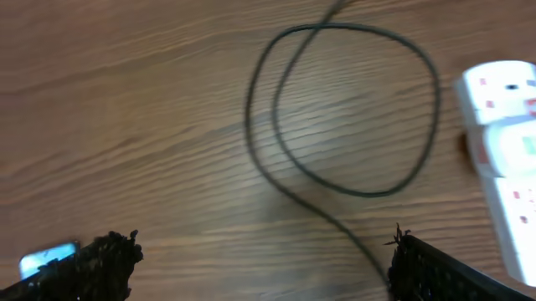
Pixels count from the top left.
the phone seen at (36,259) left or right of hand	Left.
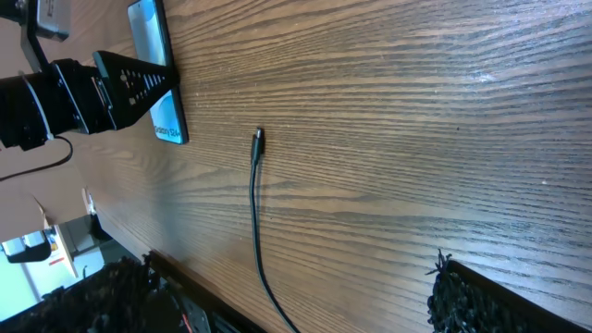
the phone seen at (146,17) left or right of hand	Left.
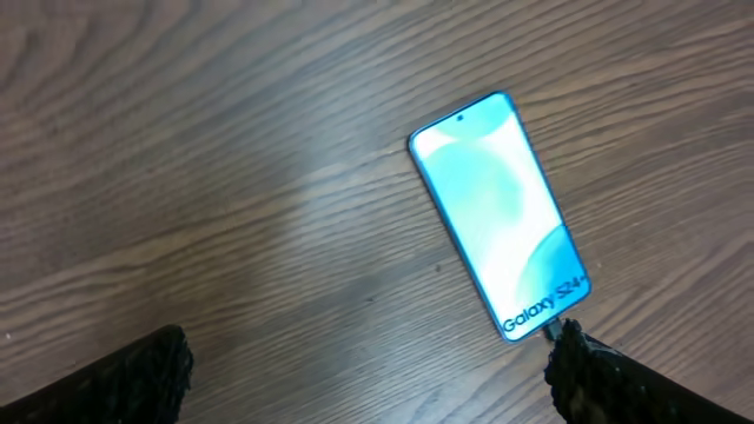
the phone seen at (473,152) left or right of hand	Right.
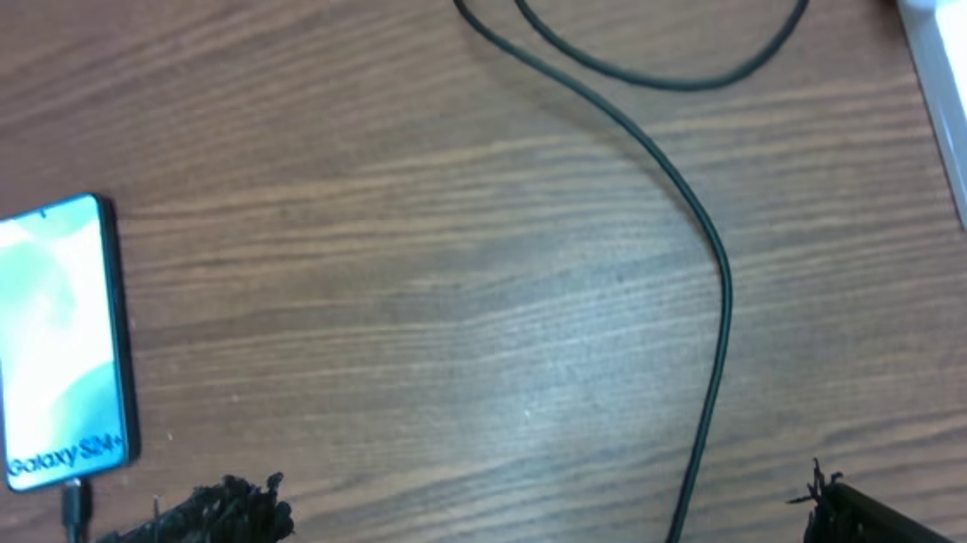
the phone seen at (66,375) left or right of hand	Left.
